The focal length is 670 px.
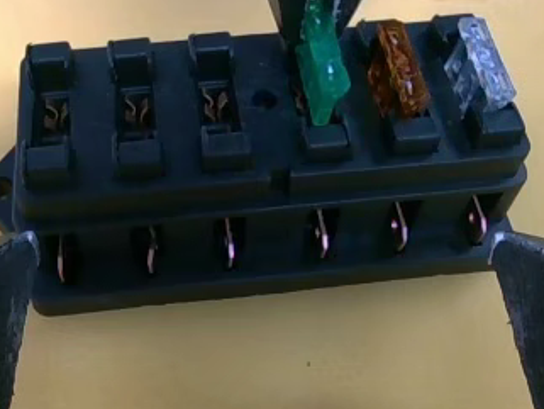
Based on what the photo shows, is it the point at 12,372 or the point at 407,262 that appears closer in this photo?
the point at 12,372

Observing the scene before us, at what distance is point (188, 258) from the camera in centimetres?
13.8

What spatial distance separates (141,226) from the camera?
0.129m

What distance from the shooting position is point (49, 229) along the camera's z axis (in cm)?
12.4

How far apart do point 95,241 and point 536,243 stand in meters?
0.080

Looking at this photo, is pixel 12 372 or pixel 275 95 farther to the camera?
pixel 275 95

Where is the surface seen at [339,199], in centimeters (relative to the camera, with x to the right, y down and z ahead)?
(1.3, -0.1, 13.3)

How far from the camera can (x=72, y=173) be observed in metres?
0.122

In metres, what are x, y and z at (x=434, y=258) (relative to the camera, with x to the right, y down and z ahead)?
(0.034, 0.011, 0.145)

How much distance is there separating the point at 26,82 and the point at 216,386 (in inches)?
2.89

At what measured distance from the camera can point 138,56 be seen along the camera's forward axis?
135 mm

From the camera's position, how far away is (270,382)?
0.135 metres

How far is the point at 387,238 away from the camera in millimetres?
144

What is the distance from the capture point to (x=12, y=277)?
0.089m

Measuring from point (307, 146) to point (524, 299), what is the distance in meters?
0.047

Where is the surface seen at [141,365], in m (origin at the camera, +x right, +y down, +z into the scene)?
(-0.027, 0.033, 0.135)

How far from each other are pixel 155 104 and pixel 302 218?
0.124 feet

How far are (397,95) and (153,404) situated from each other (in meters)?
0.077

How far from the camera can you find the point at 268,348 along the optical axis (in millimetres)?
140

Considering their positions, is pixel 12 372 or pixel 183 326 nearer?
pixel 12 372

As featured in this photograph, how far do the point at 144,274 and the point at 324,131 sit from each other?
46 mm
